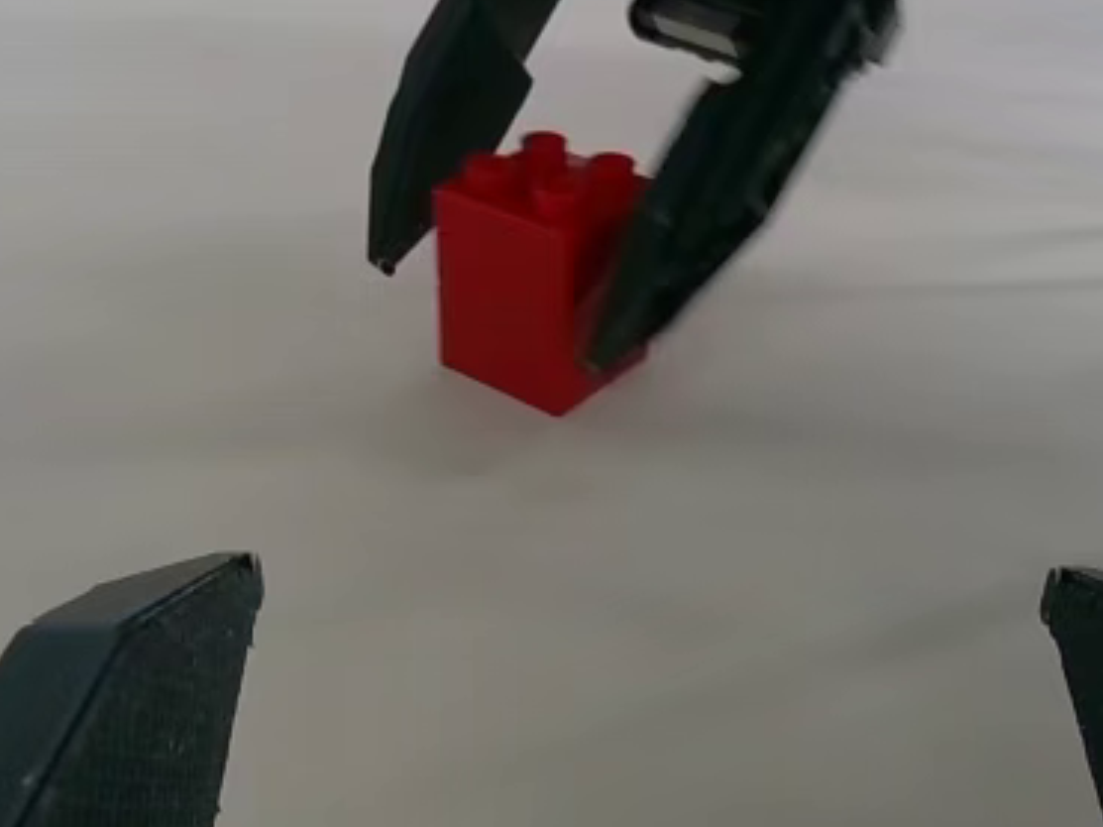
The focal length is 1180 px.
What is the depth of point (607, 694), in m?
0.174
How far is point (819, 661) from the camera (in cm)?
17.8
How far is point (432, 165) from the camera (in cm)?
24.5
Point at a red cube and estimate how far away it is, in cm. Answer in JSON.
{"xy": [530, 224], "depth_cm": 21.5}
